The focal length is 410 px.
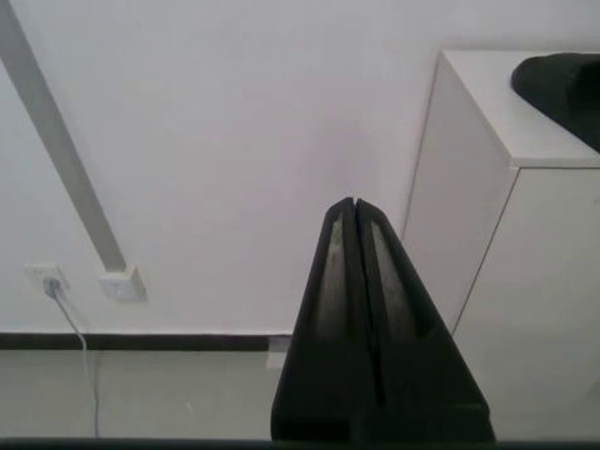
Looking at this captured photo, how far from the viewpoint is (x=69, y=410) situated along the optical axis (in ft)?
3.314

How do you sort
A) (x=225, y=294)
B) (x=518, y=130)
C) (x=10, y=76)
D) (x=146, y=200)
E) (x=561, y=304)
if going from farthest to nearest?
(x=225, y=294)
(x=146, y=200)
(x=10, y=76)
(x=561, y=304)
(x=518, y=130)

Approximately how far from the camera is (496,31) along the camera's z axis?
590mm

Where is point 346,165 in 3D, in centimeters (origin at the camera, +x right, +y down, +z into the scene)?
(8.3, -10.6, 72.9)

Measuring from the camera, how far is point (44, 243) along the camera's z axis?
86.1cm

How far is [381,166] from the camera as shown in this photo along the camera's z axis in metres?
0.728

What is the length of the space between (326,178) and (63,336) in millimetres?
827

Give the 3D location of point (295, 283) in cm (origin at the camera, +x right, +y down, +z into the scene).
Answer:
(-1.1, 13.2, 92.8)

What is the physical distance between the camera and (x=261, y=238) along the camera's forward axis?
847mm

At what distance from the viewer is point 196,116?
674 mm

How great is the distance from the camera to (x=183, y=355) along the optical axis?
3.604 feet

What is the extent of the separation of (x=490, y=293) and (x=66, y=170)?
27.97 inches

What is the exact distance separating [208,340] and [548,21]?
0.988m

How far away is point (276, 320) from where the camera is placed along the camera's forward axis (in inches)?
40.81

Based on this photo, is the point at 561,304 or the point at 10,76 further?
the point at 10,76

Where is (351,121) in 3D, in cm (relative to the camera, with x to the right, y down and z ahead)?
(8.5, -17.1, 67.5)

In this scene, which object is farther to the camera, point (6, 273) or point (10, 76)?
point (6, 273)

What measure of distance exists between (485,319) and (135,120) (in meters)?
0.616

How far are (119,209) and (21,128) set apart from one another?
20.3cm

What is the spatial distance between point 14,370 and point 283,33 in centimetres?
108.2

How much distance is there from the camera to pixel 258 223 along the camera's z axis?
0.821m

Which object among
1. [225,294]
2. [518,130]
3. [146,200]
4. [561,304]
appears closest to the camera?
[518,130]

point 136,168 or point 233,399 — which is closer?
point 136,168
